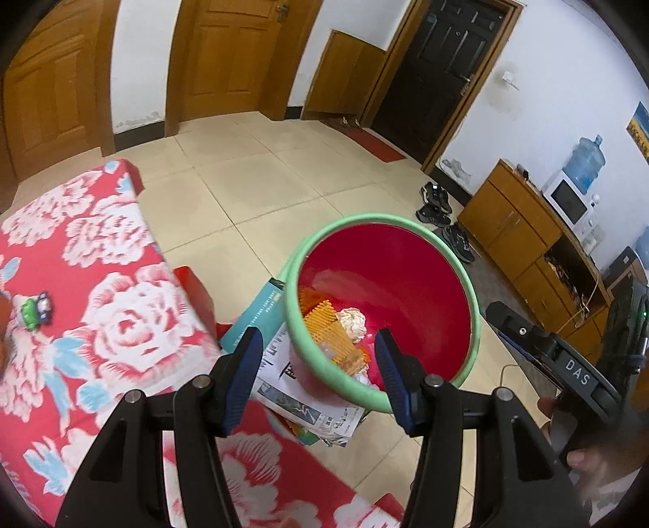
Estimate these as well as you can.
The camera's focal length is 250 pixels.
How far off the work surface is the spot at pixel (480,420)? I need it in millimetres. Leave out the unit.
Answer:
109
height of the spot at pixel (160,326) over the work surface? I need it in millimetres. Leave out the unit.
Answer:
0
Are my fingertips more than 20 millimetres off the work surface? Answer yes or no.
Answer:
yes
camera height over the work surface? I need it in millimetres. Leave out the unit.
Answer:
168
